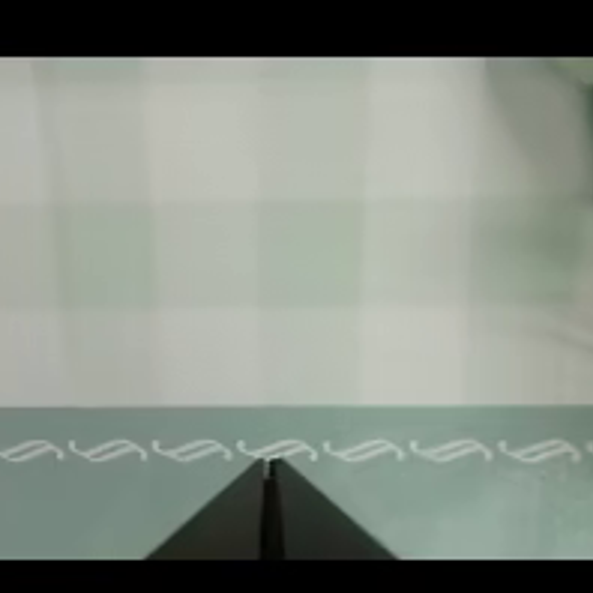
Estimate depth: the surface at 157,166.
About 26.2cm

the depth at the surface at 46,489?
About 29.2cm

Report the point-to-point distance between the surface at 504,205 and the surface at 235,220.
About 10.2cm

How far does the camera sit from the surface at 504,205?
About 26.7cm

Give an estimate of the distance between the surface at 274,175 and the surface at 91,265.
About 8.0cm

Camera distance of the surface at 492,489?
About 29.5cm

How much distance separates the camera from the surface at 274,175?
About 26.3cm

